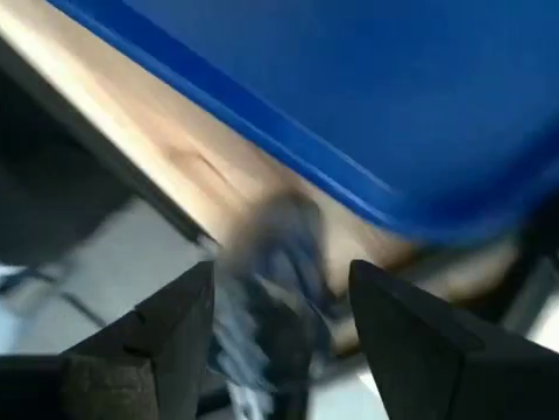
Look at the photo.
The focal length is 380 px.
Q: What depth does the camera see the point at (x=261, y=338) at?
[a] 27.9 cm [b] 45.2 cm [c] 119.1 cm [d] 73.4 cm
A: [a] 27.9 cm
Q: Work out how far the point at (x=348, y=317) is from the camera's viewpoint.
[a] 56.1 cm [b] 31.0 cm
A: [b] 31.0 cm
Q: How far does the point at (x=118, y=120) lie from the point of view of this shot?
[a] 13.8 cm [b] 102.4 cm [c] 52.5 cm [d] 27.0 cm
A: [d] 27.0 cm
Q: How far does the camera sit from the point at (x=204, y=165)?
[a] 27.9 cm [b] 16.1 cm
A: [a] 27.9 cm
